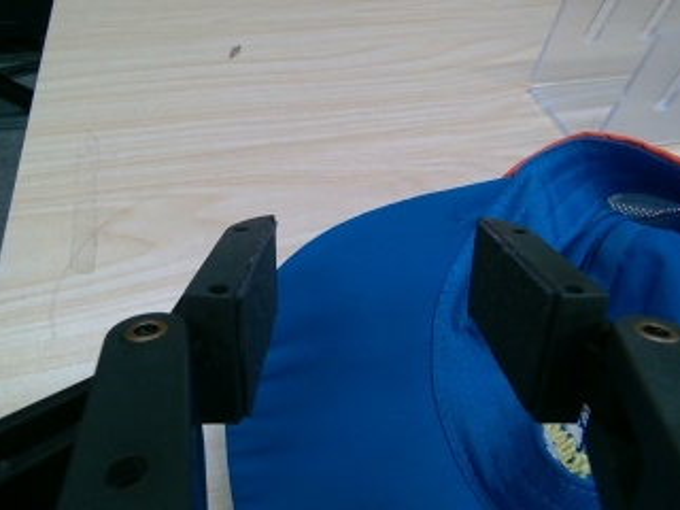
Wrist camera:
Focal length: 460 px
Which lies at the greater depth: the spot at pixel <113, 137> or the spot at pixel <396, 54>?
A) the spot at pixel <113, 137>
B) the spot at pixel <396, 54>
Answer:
B
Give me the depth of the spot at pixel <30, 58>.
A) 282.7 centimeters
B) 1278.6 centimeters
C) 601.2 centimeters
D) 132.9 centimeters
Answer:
D
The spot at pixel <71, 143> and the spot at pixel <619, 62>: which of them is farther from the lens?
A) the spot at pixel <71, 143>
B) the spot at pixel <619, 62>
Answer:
B
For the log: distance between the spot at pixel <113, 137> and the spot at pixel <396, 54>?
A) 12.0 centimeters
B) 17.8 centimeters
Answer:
B
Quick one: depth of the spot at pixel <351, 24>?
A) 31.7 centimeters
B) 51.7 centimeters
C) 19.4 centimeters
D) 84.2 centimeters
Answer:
A
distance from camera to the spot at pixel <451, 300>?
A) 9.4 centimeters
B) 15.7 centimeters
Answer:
B
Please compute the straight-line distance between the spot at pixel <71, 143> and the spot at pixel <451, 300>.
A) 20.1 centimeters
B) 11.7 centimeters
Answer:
A
